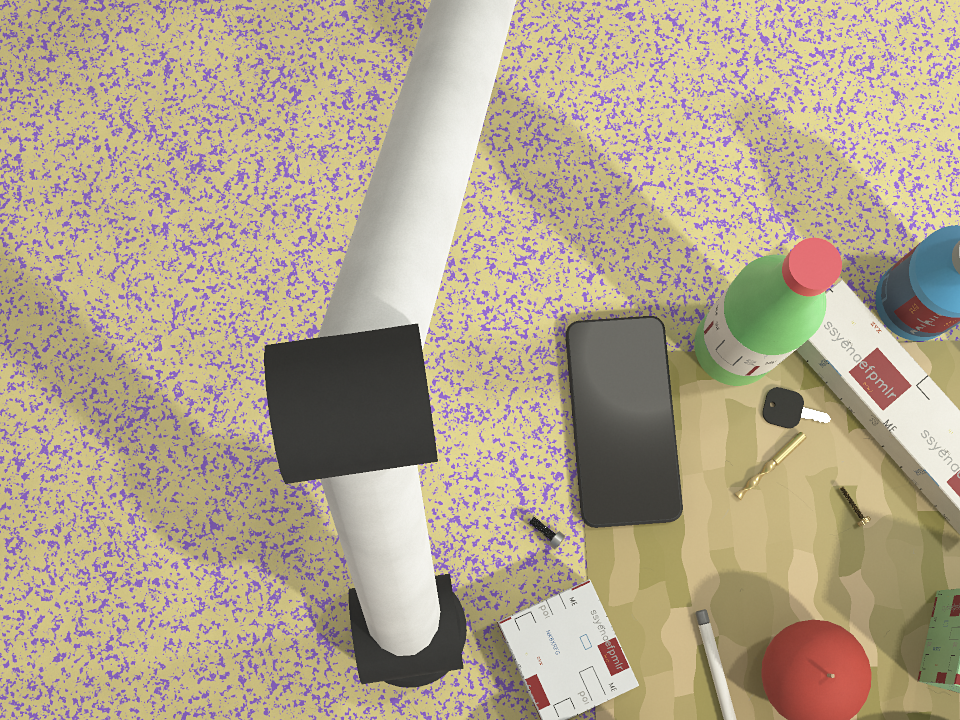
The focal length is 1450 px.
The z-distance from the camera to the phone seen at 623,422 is 102.1 cm.
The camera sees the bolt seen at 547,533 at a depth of 100.6 cm.
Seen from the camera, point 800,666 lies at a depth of 93.9 cm.
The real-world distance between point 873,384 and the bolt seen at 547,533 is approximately 24.7 cm.
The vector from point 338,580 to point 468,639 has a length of 9.9 cm.
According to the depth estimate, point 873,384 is 100.0 cm from the camera.
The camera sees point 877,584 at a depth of 101.2 cm.
